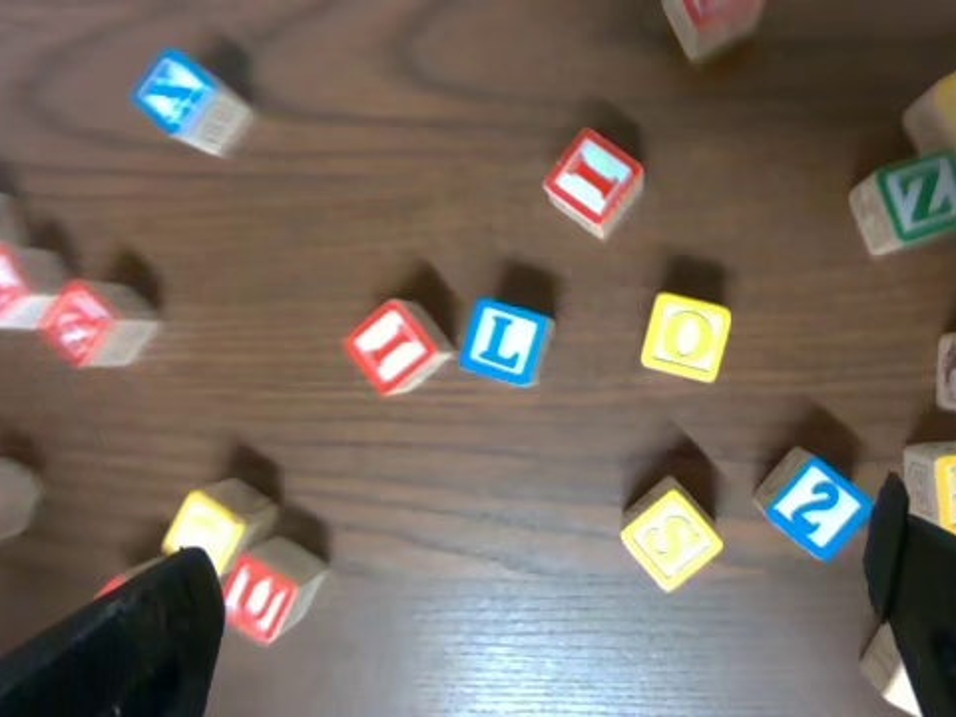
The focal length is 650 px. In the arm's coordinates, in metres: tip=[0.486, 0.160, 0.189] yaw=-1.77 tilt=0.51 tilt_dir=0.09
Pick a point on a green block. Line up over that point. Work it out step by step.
Green block: at (927, 192)
Going straight down, the gripper lands at: (605, 458)
Gap right in the image ~ 0.122 m
Gap up in the image ~ 0.104 m
Image right, in the arm's axes = (cos(yaw), sin(yaw)) = (cos(-1.77), sin(-1.77)) = (-0.198, -0.980)
Image up, in the arm's axes = (-sin(yaw), cos(yaw)) = (0.980, -0.198)
Move = gap right * image right + gap up * image up = 0.122 * (-0.198, -0.980) + 0.104 * (0.980, -0.198) = (0.078, -0.140) m
Goal = tip + move = (0.486, 0.160) + (0.078, -0.140) = (0.564, 0.020) m
Length of the move = sqrt(0.078**2 + (-0.140)**2) = 0.160 m
Already lined up (within 0.02 m)? 0.160 >= 0.02, so no
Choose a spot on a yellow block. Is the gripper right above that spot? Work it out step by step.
Yellow block: at (688, 331)
Going straight down, the gripper lands at: (605, 458)
Gap right in the image ~ 0.034 m
Gap up in the image ~ 0.053 m
Image right, in the arm's axes = (cos(yaw), sin(yaw)) = (cos(-1.77), sin(-1.77)) = (-0.198, -0.980)
Image up, in the arm's axes = (-sin(yaw), cos(yaw)) = (0.980, -0.198)
Move = gap right * image right + gap up * image up = 0.034 * (-0.198, -0.980) + 0.053 * (0.980, -0.198) = (0.045, -0.044) m
Goal = tip + move = (0.486, 0.160) + (0.045, -0.044) = (0.531, 0.116) m
Length of the move = sqrt(0.045**2 + (-0.044)**2) = 0.063 m
Lined up (within 0.02 m)? 0.063 >= 0.02, so no
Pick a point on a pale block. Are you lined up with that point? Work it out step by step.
Pale block: at (228, 516)
Going straight down, the gripper lands at: (605, 458)
Gap right in the image ~ -0.162 m
Gap up in the image ~ -0.027 m
Image right, in the arm's axes = (cos(yaw), sin(yaw)) = (cos(-1.77), sin(-1.77)) = (-0.198, -0.980)
Image up, in the arm's axes = (-sin(yaw), cos(yaw)) = (0.980, -0.198)
Move = gap right * image right + gap up * image up = -0.162 * (-0.198, -0.980) + (-0.027) * (0.980, -0.198) = (0.006, 0.164) m
Goal = tip + move = (0.486, 0.160) + (0.006, 0.164) = (0.492, 0.324) m
Length of the move = sqrt(0.006**2 + 0.164**2) = 0.164 m
Lined up (within 0.02 m)? 0.164 >= 0.02, so no
